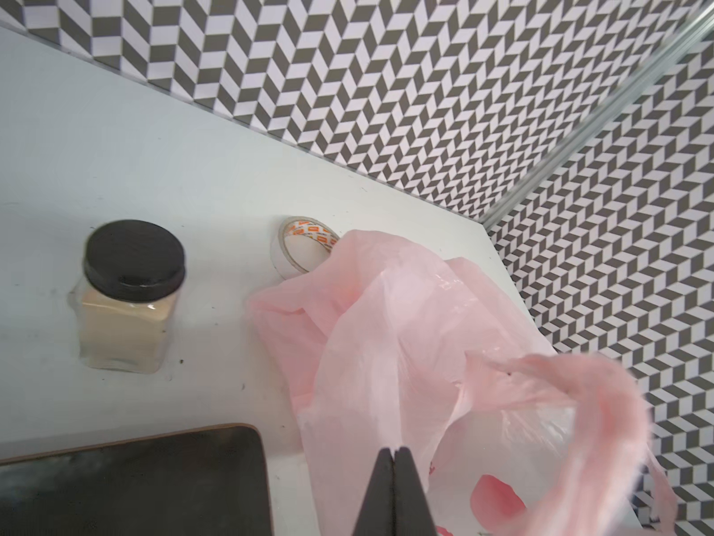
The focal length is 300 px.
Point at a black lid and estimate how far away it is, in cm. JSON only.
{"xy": [135, 253], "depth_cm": 15.9}
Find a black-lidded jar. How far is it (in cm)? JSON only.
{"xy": [123, 296], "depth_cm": 15.6}
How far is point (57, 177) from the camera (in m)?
0.257
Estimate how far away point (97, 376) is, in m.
0.205
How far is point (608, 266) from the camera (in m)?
0.639
